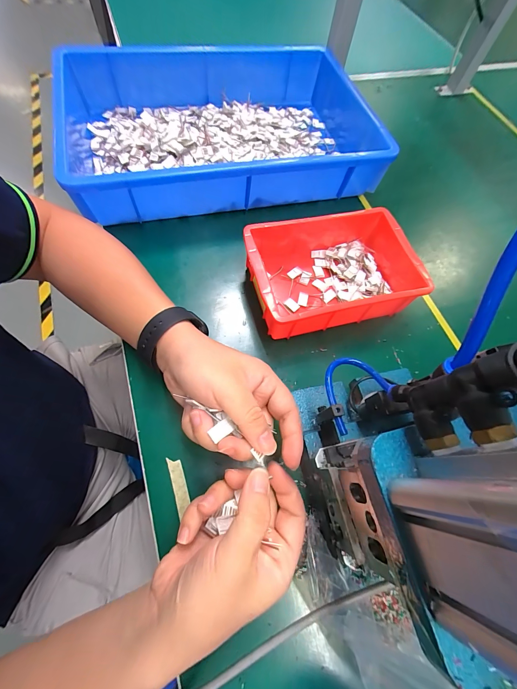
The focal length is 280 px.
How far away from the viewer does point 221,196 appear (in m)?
0.368

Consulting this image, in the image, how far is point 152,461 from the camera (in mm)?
272

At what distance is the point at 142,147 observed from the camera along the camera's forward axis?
0.384 m

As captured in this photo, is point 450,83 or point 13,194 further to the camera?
point 450,83

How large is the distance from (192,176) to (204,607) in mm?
387

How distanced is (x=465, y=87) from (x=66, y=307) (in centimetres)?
129.5

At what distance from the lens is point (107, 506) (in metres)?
0.419

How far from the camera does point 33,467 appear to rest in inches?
11.74

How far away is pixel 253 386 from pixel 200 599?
14.0 cm

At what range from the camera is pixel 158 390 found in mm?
298

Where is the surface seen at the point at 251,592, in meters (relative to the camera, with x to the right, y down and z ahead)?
(-0.004, 0.160, 0.180)

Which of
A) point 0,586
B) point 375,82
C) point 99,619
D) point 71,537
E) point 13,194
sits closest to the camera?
point 99,619

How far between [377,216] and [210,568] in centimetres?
39.7

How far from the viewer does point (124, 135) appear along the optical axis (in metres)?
0.389

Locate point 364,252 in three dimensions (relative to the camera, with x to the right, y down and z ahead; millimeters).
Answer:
(145, -126, 385)

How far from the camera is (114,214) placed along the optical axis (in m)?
0.349

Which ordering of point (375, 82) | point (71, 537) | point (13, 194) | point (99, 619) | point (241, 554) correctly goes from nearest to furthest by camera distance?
point (241, 554)
point (99, 619)
point (13, 194)
point (71, 537)
point (375, 82)

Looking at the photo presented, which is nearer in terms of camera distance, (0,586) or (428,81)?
(0,586)

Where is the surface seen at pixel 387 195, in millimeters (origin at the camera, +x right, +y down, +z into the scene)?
(216, -251, 471)

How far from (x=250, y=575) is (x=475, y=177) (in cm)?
64.0

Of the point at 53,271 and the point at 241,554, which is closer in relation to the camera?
the point at 241,554

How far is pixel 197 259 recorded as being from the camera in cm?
37.1

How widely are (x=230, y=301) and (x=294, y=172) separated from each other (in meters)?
0.184
